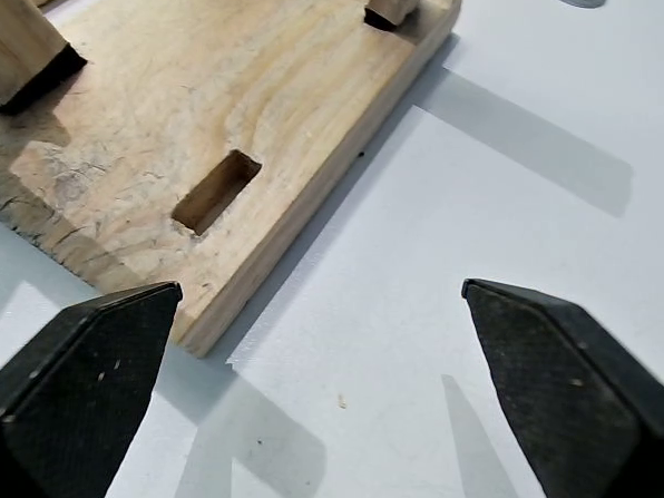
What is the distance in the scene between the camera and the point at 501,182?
168 millimetres

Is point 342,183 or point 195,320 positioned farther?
point 342,183

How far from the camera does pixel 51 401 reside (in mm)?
52

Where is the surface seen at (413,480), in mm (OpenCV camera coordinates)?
(28, 78, 110)

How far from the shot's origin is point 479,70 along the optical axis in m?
0.20

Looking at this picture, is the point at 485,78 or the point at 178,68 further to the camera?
the point at 485,78

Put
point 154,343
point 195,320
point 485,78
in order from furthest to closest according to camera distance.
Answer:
point 485,78
point 195,320
point 154,343

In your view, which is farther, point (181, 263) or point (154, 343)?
point (181, 263)

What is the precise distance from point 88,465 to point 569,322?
0.305 ft

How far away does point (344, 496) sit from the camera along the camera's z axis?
10.7 cm

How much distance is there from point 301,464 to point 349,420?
0.02 metres

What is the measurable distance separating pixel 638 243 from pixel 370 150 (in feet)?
0.43

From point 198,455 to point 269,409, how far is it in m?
0.03

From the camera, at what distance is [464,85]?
0.20 metres

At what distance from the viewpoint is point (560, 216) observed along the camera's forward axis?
16.2 centimetres

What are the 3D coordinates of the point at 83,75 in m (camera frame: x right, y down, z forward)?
(-0.110, -0.076, 0.151)

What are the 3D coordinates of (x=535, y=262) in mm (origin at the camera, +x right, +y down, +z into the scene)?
(89, 6, 150)

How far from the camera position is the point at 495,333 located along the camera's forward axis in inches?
3.26

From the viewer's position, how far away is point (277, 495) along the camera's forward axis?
10.6 centimetres

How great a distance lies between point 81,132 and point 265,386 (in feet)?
0.41

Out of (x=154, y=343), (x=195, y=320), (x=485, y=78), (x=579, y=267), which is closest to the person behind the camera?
(x=154, y=343)

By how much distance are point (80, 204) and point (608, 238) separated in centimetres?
22.2

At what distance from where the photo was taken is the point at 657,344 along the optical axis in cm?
13.7
